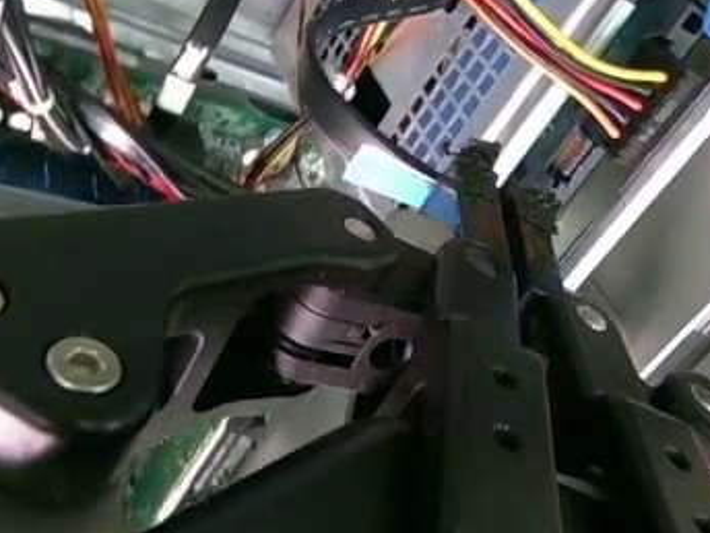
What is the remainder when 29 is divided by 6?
5
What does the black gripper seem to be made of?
The gripper seems to be made mostly of black-coated metal.
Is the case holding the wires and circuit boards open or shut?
Open
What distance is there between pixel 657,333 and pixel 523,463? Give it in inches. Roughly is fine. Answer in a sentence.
The distance from pixel 657,333 to pixel 523,463 is 7 inches.
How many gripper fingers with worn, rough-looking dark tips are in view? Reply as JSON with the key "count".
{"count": 2}
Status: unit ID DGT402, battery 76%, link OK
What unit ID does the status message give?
The unit ID is DGT402.
